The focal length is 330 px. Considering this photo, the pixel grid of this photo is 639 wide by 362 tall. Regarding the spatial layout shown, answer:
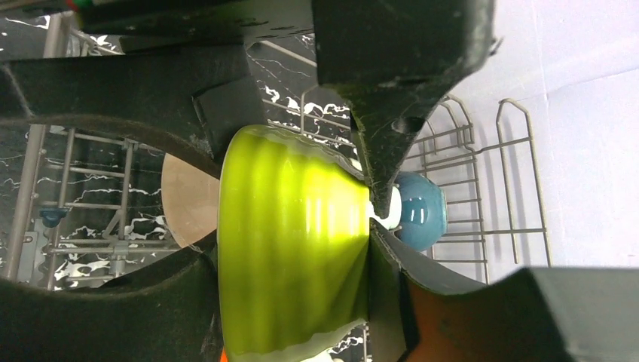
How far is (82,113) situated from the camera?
0.071m

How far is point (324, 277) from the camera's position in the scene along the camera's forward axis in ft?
0.356

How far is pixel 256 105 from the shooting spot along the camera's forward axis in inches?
5.56

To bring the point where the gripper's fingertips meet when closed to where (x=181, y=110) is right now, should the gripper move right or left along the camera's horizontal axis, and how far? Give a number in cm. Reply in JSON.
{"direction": "left", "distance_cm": 3.5}

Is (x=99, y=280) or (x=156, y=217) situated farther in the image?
(x=156, y=217)

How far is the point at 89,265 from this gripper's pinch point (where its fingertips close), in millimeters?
248

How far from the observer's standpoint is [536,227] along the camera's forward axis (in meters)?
0.412

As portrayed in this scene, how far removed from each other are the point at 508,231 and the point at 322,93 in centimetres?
32.2

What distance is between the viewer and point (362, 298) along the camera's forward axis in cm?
11.7

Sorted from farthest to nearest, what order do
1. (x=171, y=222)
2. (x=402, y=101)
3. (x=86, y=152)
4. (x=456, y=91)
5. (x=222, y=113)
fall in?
(x=456, y=91), (x=86, y=152), (x=171, y=222), (x=222, y=113), (x=402, y=101)

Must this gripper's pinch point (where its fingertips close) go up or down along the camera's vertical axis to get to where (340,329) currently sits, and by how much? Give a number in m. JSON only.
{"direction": "down", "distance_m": 0.034}

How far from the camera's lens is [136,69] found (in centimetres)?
8.3

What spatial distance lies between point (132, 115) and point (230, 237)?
4.5 cm

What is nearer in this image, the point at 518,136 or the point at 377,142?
the point at 377,142

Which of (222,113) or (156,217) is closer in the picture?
(222,113)

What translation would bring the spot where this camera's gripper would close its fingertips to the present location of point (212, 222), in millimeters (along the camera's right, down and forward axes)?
(-69, 9, 84)

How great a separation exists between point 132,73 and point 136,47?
26mm

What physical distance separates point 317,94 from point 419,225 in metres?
0.238

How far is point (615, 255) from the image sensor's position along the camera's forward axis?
0.356m

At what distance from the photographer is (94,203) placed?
297 millimetres

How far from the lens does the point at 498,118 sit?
1.442 feet

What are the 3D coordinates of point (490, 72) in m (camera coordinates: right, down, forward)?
(0.252, -0.166, 0.478)

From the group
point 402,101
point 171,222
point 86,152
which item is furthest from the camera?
point 86,152

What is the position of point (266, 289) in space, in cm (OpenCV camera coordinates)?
(-1.7, 3.4, 10.5)

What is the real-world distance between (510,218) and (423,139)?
185 mm

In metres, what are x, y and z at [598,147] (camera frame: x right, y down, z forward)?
(0.324, -0.043, 0.375)

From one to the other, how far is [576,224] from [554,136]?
0.363 ft
